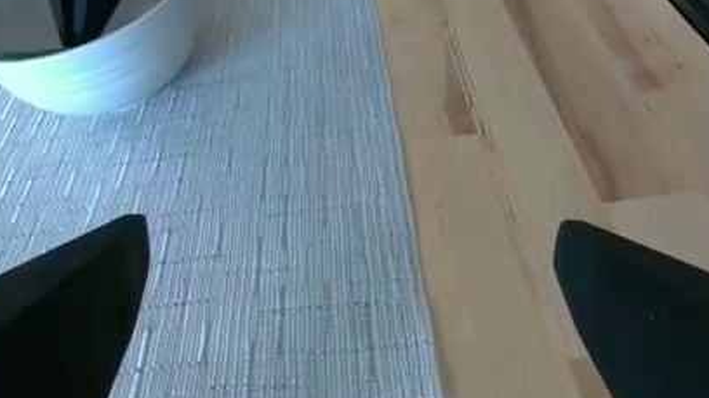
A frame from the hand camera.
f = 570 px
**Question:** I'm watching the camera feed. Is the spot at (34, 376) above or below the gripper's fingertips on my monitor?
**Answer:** below

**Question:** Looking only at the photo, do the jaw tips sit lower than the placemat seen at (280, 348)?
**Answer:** no

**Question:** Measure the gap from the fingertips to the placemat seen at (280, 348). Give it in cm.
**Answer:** 15.2 cm

